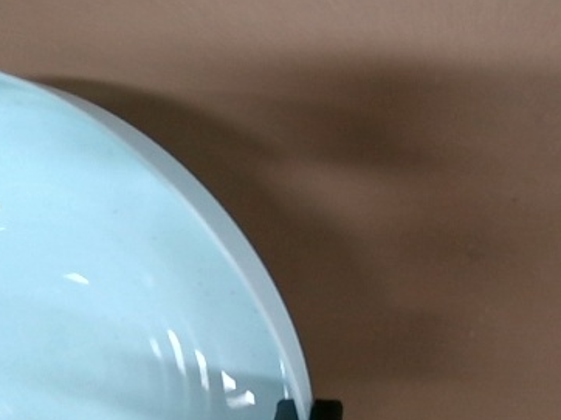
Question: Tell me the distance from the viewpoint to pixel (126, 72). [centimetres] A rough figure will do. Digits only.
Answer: 20

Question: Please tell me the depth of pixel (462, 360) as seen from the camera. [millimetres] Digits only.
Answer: 215

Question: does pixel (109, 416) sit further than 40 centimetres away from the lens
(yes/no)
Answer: no

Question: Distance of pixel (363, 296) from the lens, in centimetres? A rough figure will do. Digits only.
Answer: 21

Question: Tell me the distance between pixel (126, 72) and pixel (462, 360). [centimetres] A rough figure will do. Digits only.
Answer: 15

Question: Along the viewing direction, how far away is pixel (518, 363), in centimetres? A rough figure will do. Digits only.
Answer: 21

